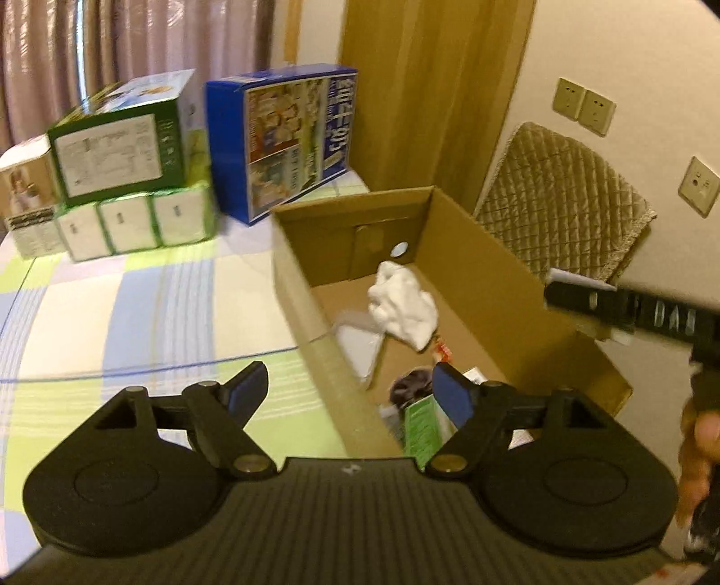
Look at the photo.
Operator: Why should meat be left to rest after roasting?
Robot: So it keeps its juices
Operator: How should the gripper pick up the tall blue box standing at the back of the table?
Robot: Grip its narrow sides, without crushing it
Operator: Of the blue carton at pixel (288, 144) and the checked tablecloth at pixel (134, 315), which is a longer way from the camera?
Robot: The blue carton.
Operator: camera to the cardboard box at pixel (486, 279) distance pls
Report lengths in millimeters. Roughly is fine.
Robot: Approximately 368 millimeters.
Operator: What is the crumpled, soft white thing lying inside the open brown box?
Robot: A white cloth or tissue
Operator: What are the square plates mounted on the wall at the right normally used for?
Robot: They are normally used as electrical outlets or switches.
